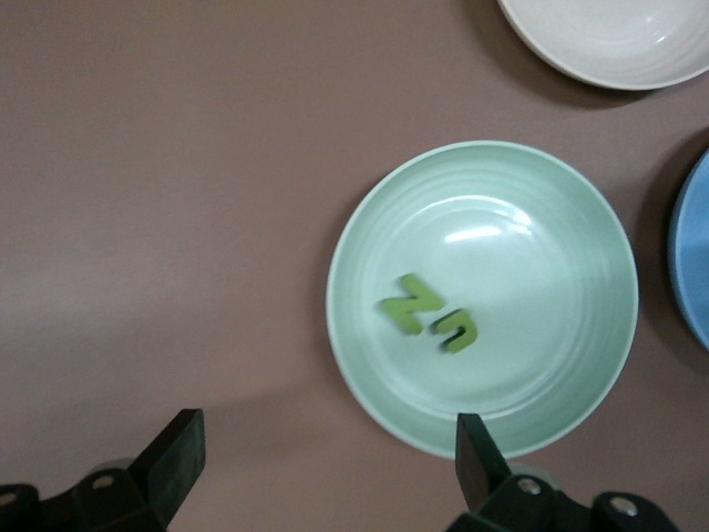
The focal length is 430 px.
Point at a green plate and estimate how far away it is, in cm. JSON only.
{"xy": [483, 279], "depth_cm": 28.5}
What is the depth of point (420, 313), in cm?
28.2
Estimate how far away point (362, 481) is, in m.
0.287
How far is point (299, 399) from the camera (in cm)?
28.2
